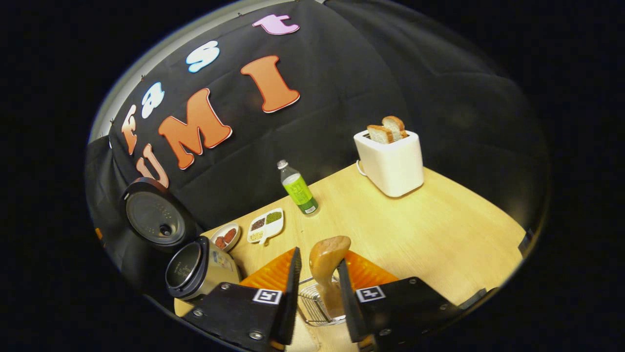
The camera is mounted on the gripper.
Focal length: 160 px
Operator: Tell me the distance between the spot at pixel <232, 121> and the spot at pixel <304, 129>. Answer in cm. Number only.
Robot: 32
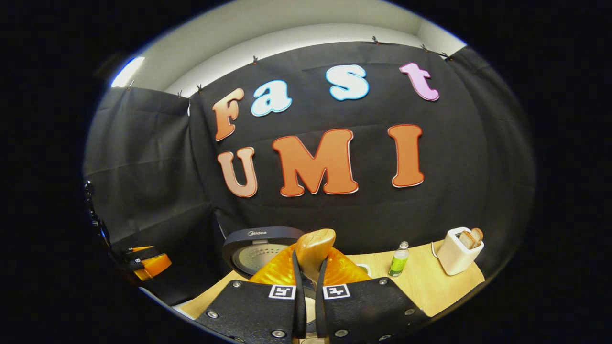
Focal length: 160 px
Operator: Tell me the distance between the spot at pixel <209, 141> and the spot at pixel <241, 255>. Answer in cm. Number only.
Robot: 93
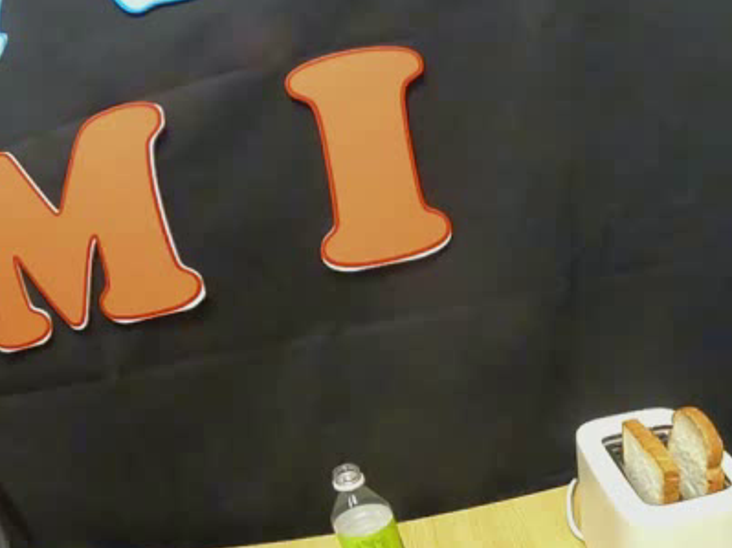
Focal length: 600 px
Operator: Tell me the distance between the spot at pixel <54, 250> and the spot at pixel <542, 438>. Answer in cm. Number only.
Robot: 75
